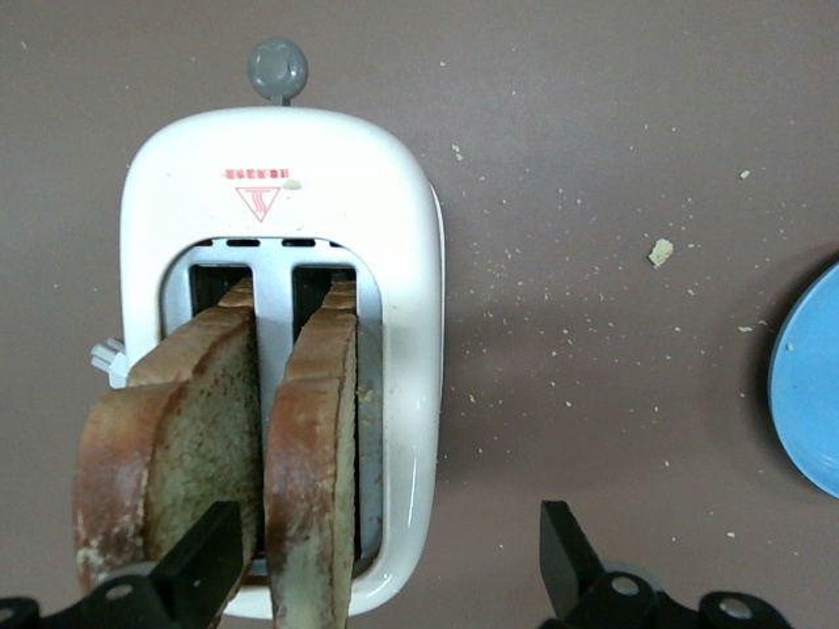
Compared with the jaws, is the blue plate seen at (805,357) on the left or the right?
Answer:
right
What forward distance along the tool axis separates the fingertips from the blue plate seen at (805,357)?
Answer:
roughly 7.6 inches
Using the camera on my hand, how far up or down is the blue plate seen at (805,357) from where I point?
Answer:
up 0.8 inches
